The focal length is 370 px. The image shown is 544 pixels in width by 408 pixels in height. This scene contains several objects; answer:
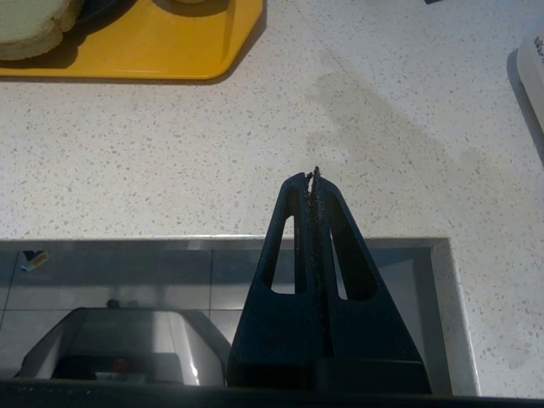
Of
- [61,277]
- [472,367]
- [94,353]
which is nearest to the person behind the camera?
[472,367]

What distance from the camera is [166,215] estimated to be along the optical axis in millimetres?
292

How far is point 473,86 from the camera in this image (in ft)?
1.12

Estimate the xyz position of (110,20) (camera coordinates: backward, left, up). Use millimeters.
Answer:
(-363, 159, 181)

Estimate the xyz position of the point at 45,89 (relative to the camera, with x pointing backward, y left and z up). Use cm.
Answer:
(-33.5, 20.7, 10.5)

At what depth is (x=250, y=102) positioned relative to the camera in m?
0.33

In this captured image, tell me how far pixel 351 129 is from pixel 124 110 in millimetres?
201

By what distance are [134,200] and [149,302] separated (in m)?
0.89

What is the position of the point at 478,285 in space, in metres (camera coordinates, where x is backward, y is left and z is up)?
(-0.274, -0.155, -0.061)

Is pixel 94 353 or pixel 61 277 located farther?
pixel 61 277

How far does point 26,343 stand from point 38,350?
0.31 m

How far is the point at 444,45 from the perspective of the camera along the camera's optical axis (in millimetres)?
357

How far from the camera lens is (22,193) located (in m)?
0.30

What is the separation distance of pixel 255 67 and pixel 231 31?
0.127 feet

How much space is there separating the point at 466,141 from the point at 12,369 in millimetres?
1245

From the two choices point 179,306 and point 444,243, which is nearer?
point 444,243

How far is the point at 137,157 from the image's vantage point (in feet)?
1.02

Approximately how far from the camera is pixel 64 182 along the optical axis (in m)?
0.30

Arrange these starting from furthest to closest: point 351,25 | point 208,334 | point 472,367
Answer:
point 208,334, point 351,25, point 472,367

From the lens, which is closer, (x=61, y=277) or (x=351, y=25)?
(x=351, y=25)

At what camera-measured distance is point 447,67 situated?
34.8 cm

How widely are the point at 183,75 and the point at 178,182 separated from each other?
0.10 meters

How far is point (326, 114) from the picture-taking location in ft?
1.07
